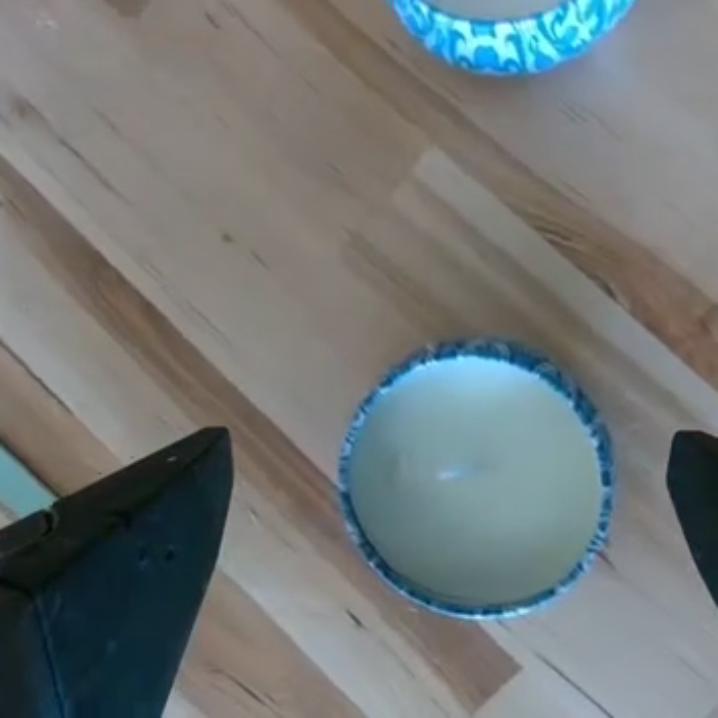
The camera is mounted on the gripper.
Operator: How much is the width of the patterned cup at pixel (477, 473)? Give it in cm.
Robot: roughly 5.9 centimeters
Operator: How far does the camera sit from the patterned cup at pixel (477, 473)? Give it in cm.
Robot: roughly 14.4 centimeters
